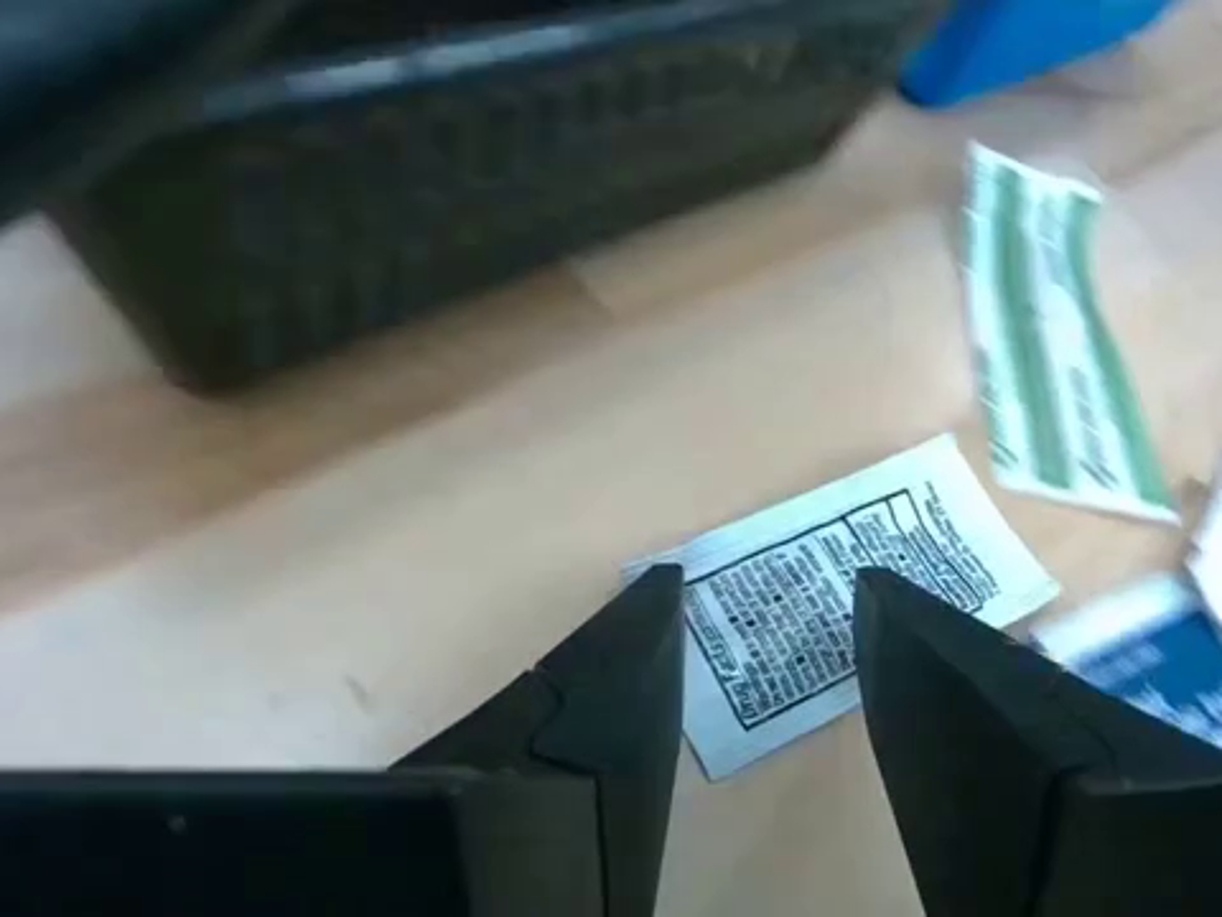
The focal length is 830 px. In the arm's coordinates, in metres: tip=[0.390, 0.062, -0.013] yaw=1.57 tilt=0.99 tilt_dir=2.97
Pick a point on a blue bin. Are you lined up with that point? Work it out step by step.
Blue bin: at (1001, 52)
Going straight down, the gripper lands at: (757, 633)
Offset right in the picture ≈ 0.061 m
Offset up in the picture ≈ 0.146 m
Picture right, in the arm's axes = (cos(yaw), sin(yaw)) = (cos(1.57), sin(1.57)) = (0.001, 1.000)
Picture up, in the arm's axes = (-sin(yaw), cos(yaw)) = (-1.000, 0.001)
Move = offset right × picture right + offset up × picture up = 0.061 × (0.001, 1.000) + 0.146 × (-1.000, 0.001) = (-0.146, 0.061) m
New position = tip + move = (0.390, 0.062) + (-0.146, 0.061) = (0.244, 0.123) m
Distance to move = √((-0.146)² + 0.061²) = 0.158 m
Lined up (within 0.02 m)? 0.158 ≥ 0.02, so no
